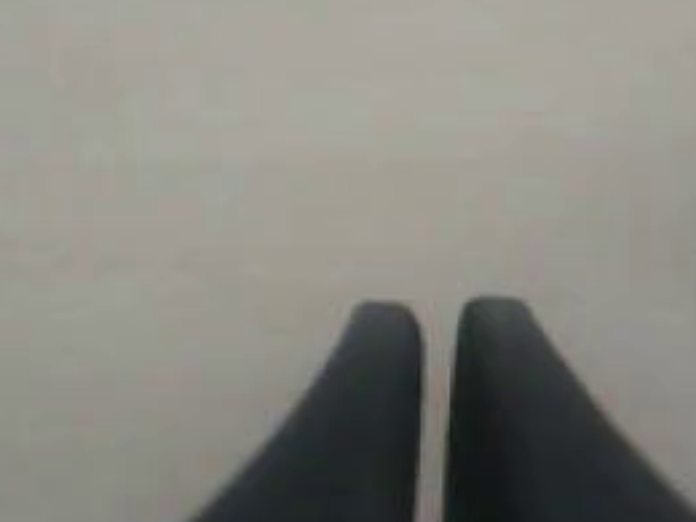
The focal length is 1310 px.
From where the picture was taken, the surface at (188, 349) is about twelve inches away.
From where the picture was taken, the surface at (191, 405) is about eleven inches away.
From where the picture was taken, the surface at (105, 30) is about seventeen inches away.
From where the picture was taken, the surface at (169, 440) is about eleven inches away.
